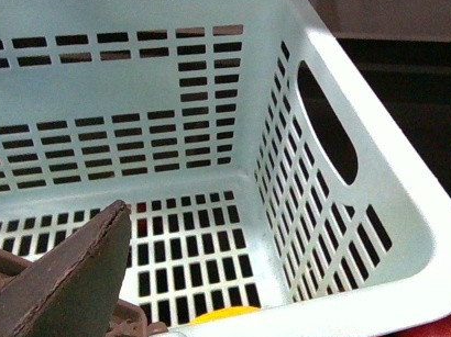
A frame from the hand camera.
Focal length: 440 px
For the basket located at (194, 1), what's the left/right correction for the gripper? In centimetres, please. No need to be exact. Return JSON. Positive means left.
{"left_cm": 7}
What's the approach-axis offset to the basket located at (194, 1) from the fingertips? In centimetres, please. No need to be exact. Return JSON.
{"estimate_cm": 27}
